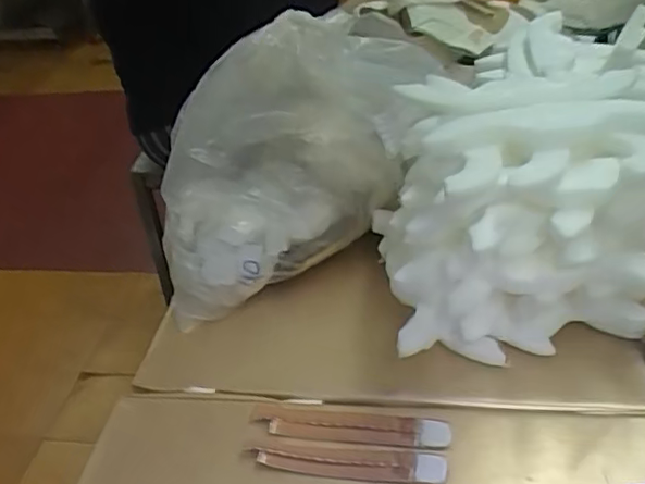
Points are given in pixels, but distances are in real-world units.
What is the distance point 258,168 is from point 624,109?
1.076 feet

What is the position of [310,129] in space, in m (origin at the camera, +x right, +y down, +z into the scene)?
(-0.011, -0.105, 0.603)

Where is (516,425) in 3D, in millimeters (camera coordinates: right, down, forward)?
(148, 141, 494)

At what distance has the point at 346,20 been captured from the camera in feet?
1.93

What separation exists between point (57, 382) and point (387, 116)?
4.023ft

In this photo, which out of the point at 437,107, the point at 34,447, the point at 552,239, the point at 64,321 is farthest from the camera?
the point at 64,321

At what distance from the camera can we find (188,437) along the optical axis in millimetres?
510

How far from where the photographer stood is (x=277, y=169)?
62.6cm

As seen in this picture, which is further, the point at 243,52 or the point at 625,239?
the point at 243,52

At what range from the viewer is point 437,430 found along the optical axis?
0.48 metres

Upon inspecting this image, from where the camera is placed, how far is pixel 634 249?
0.52 m

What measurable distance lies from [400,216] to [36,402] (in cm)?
122.0

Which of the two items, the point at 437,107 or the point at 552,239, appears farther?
the point at 437,107

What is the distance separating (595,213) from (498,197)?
0.07 m

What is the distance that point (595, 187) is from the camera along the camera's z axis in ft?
1.57

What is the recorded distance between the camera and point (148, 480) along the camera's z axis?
468 millimetres

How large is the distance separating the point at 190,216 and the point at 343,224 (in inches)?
5.86

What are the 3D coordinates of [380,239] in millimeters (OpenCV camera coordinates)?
(58, -2, 653)

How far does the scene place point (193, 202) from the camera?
60.9 cm

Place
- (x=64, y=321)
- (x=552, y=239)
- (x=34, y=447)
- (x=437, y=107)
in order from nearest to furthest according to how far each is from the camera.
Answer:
1. (x=552, y=239)
2. (x=437, y=107)
3. (x=34, y=447)
4. (x=64, y=321)

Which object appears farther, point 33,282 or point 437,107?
point 33,282

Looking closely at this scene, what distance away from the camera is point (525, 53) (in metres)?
0.76

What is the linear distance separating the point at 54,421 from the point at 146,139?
679 millimetres
